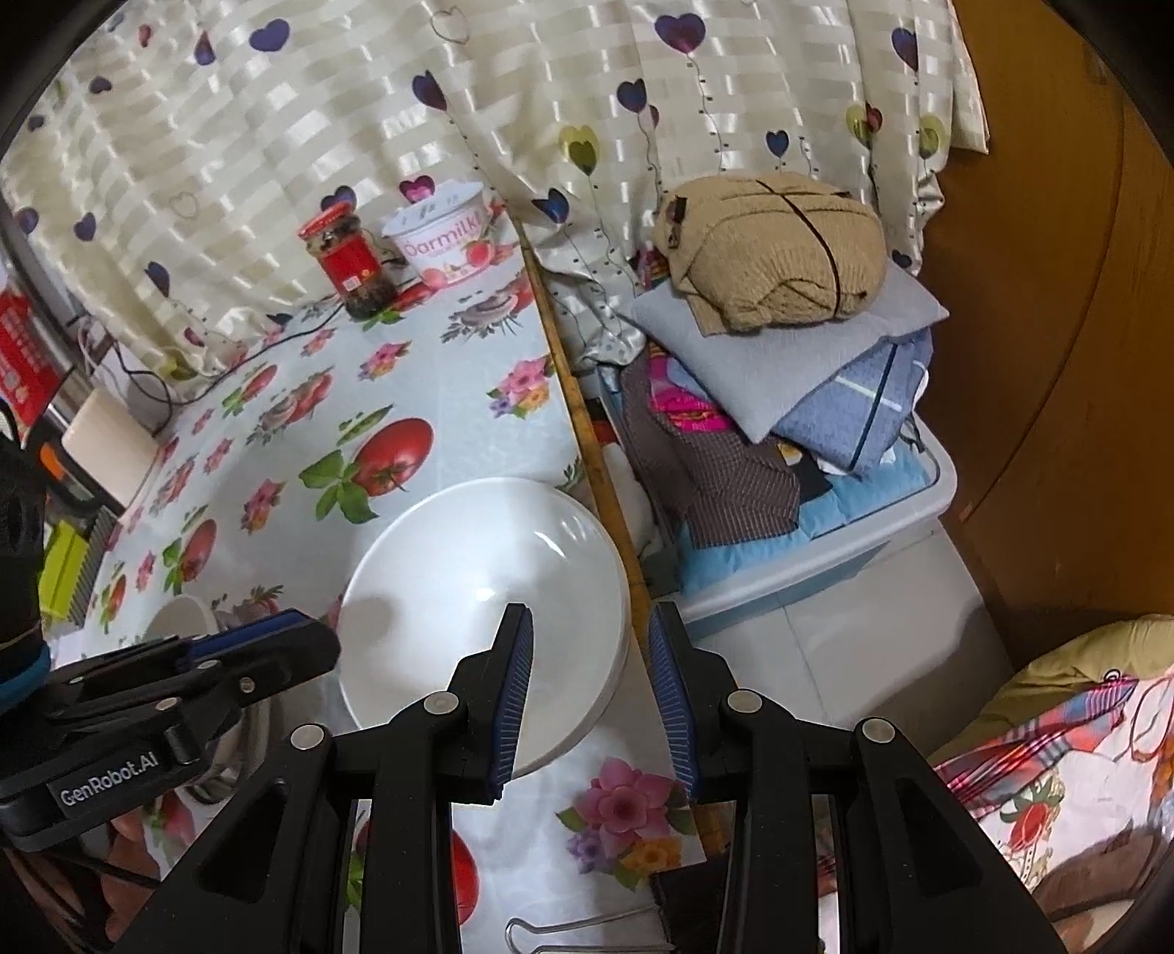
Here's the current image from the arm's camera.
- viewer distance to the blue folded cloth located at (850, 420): 458 millimetres
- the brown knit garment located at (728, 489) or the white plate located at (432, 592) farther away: The brown knit garment
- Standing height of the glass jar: 130 millimetres
